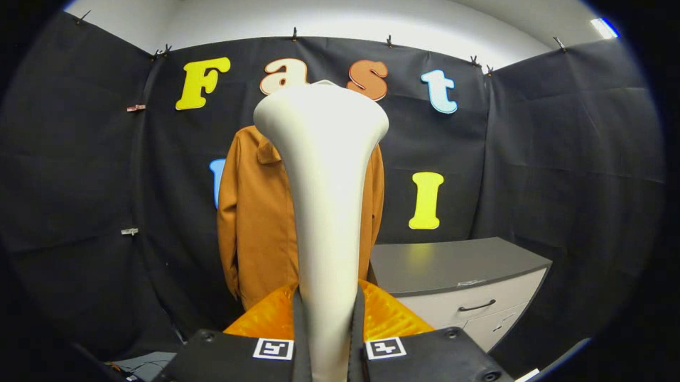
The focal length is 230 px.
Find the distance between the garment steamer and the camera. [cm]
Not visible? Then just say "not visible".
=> 10.7cm.
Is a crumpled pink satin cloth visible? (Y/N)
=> N.
